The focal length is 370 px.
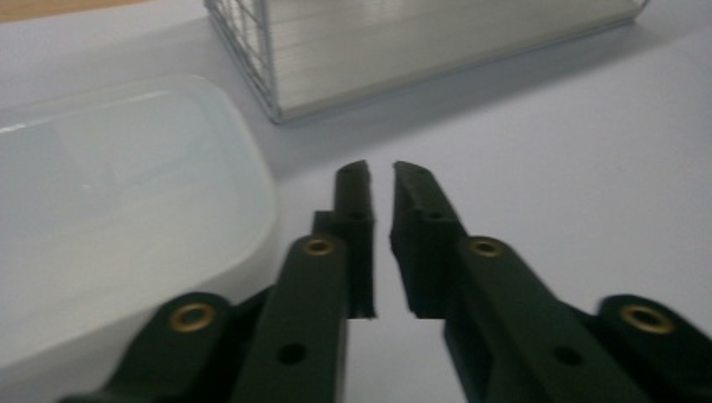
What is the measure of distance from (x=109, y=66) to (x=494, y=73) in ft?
0.982

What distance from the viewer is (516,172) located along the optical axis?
240 millimetres

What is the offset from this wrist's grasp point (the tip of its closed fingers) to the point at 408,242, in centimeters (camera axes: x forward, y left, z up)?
(-2.4, -0.3, -0.8)

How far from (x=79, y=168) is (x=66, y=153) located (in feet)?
0.054

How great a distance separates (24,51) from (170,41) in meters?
0.100

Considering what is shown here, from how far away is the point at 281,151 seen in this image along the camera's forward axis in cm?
23.2

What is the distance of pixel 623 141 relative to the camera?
26.7 cm

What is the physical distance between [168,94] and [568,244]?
276mm

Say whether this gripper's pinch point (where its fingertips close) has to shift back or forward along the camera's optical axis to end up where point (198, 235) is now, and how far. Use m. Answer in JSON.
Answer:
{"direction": "forward", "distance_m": 0.081}

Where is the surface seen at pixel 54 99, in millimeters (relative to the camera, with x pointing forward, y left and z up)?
(240, 200, 68)

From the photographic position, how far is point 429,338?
0.171m

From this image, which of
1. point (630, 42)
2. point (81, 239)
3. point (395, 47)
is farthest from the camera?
point (630, 42)

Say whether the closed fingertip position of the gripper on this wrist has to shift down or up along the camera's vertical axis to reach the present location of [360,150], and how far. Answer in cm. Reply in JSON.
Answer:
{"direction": "up", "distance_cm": 3.6}

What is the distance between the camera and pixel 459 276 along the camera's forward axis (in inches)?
2.88

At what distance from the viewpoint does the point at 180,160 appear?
0.724 feet

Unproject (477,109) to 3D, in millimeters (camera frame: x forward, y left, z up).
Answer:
(274, -91, 69)

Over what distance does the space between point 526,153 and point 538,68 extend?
0.111m

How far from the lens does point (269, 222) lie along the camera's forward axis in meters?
0.201

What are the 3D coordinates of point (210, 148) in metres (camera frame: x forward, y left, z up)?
(0.228, 0.091, 0.033)

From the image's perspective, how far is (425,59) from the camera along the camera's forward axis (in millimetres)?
279

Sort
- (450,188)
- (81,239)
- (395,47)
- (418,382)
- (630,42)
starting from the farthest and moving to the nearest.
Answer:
(630,42) > (395,47) > (450,188) > (81,239) > (418,382)

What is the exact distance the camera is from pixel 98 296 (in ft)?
0.555

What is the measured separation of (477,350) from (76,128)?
0.266 meters

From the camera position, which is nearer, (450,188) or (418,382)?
(418,382)

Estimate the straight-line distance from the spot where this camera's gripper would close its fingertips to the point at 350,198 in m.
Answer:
0.022

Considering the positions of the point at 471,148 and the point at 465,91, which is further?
the point at 465,91

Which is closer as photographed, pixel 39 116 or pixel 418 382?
pixel 418 382
